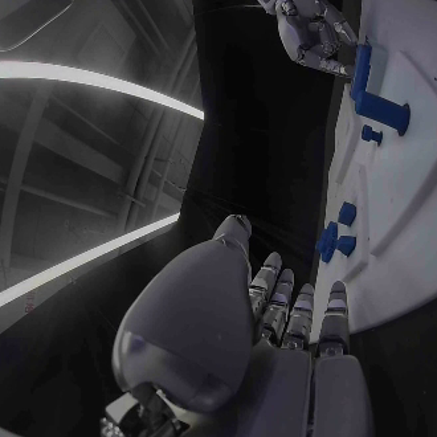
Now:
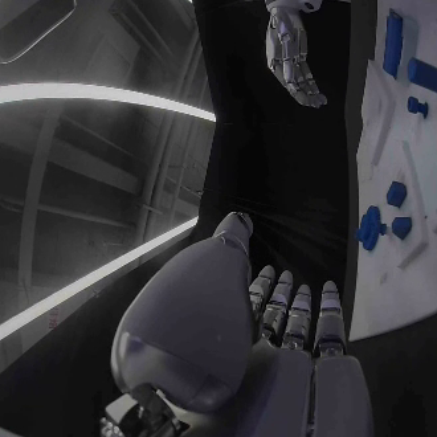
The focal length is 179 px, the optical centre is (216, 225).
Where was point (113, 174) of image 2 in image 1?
[98, 161]
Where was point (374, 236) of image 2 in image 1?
[329, 250]
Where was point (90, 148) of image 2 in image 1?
[78, 133]
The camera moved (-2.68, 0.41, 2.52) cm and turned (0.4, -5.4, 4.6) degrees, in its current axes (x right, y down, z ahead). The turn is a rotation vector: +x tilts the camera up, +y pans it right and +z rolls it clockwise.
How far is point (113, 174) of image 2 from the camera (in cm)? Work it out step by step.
Match in image 1: (98, 161)
Lens distortion: too large to triangulate
Depth ≈ 197.4 cm
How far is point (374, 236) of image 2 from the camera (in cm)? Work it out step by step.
Match in image 1: (329, 250)
Lens distortion: too large to triangulate
Depth ≈ 18.7 cm
